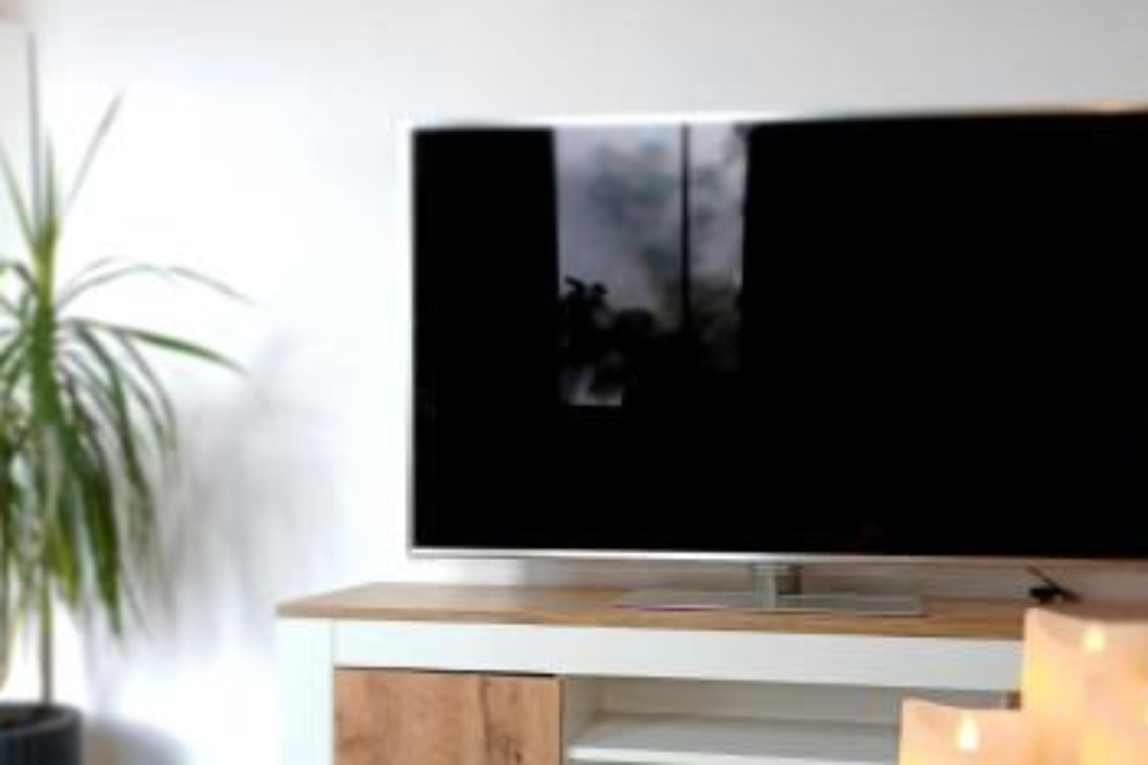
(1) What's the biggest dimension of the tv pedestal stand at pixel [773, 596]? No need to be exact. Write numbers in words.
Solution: Forty-three centimetres.
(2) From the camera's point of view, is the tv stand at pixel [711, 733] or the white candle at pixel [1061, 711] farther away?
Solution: The tv stand.
